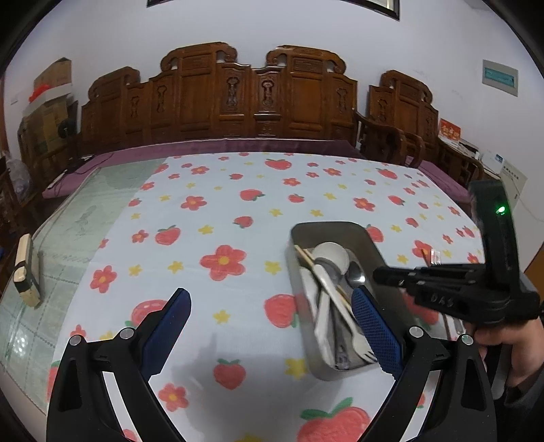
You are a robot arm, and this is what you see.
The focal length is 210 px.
Prompt: Pixel (x=202, y=77) is how far from the camera? (in cm)
Response: Around 100.7 cm.

Prompt: Give me the range from the camera to pixel (x=323, y=152). (in cm)
Response: Around 103.6 cm.

Prompt: Say the depth of the carved wooden bench near (x=252, y=99). (in cm)
Not visible? Then just say 'absent'.
Response: Around 110.8 cm.

